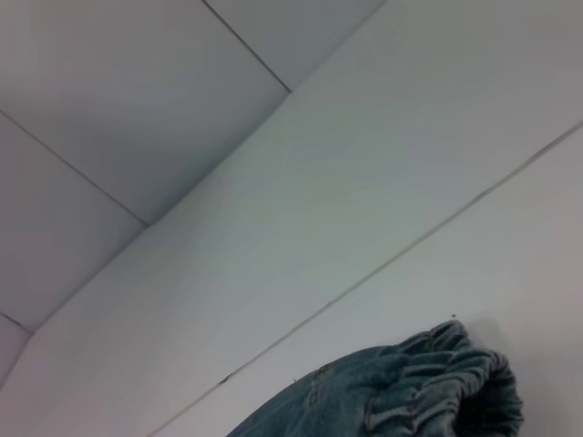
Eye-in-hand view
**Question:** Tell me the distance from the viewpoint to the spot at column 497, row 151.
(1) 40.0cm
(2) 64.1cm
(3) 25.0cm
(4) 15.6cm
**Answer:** 1

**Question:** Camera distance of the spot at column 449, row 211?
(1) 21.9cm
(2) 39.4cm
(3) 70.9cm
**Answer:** 2

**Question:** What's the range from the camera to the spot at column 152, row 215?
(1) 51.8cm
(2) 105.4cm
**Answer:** 2

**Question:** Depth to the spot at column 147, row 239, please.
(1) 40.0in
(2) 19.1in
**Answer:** 1

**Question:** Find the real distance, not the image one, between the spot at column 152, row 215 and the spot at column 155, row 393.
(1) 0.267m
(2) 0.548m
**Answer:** 2

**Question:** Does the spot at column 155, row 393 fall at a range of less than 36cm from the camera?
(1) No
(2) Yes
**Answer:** 1

